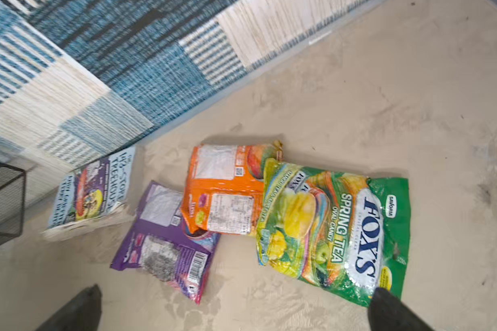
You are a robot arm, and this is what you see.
- Cutting away the image from the bottom up, is the orange packet at <224, 187> gone before the purple packet at <156, 248>?
- No
- When the purple packet at <156, 248> is dragged toward the photo's centre, which side of it leads, left or right?
- Right
- Sweeping a vertical line from the image's left edge toward its right, would it reach the green packet at <332, 229> before the purple packet at <156, 248>?
- No
- A lid slides in horizontally and hides the green packet at <332, 229> only after hiding the orange packet at <224, 187>. From which side of the image does it enter: left or right?
- Left
